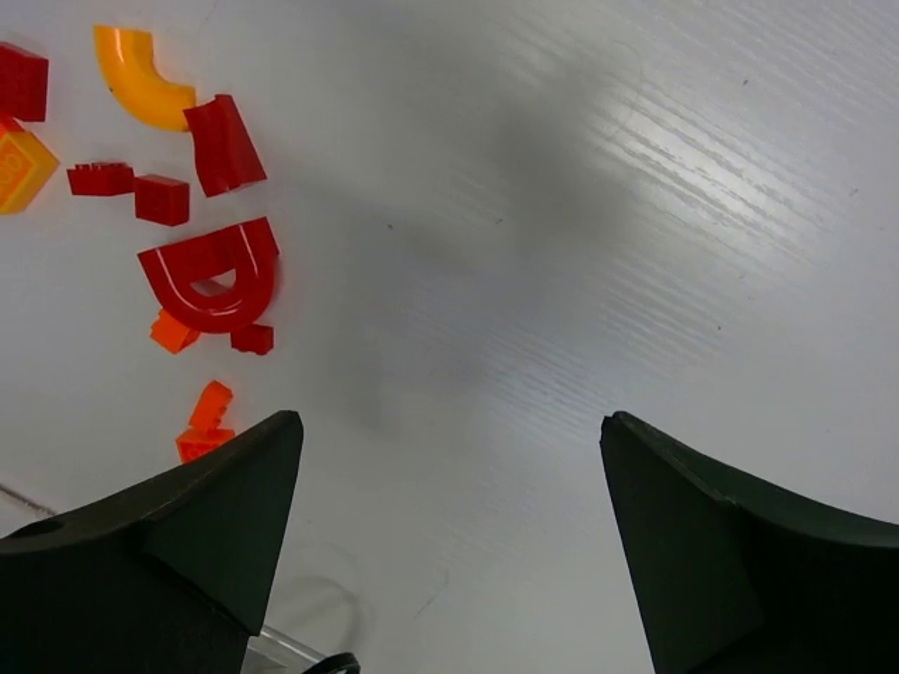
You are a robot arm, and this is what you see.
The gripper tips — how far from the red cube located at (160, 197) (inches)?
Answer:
Approximately 6 inches.
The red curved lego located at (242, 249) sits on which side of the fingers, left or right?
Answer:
Left, judging by the image.
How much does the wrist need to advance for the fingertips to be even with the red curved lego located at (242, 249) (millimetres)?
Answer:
Still 87 millimetres.
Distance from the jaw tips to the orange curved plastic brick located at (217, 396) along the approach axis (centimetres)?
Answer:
About 6 centimetres, forward only.
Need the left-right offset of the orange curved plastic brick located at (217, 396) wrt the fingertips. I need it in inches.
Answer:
Best guess: 4 inches to the left.
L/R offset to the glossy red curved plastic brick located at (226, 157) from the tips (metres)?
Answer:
That's 0.08 metres to the left.
